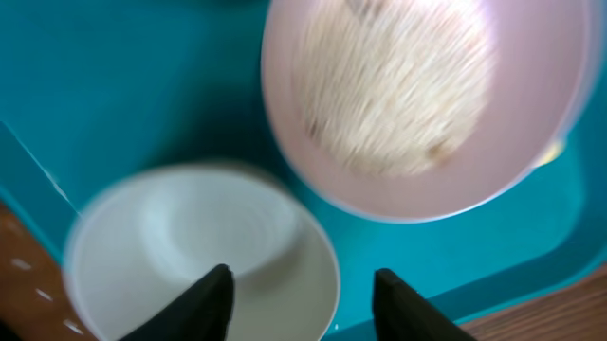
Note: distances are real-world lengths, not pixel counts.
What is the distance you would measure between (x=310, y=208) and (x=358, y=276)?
0.185 ft

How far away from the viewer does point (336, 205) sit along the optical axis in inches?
6.66

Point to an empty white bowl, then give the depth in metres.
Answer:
(191, 247), 0.166 metres

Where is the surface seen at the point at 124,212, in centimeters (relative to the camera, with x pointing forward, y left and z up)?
(14.4, 8.4, -1.9)

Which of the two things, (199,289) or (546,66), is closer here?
(199,289)

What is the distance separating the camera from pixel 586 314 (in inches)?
8.24

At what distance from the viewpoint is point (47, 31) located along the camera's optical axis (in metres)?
0.133

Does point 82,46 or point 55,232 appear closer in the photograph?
point 82,46

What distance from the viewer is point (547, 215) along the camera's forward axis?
177 mm

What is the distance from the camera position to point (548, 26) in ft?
0.381

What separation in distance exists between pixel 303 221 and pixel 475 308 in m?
0.123

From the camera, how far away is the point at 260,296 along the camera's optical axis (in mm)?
171

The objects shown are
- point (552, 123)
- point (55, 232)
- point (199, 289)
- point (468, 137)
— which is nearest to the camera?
point (199, 289)

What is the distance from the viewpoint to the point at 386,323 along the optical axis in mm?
81

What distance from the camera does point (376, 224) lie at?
175mm

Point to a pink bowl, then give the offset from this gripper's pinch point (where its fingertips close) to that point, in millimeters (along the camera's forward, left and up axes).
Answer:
(417, 95), offset (38, -50, 67)

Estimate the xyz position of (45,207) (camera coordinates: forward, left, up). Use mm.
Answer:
(159, 134, -19)

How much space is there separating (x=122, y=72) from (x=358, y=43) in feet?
0.349

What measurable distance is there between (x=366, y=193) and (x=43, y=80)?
0.510 feet
